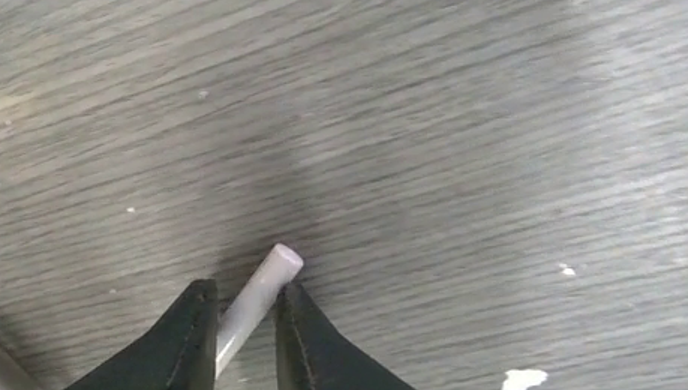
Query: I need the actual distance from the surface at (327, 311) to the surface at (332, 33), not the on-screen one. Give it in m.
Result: 0.062 m.
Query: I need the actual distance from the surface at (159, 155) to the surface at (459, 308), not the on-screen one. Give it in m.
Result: 0.076 m.
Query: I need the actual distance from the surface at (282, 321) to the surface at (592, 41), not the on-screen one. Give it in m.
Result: 0.084 m.
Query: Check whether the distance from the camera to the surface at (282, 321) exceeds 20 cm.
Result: No.
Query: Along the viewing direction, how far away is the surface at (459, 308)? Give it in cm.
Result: 14.7 cm.
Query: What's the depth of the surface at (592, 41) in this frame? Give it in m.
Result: 0.138 m.
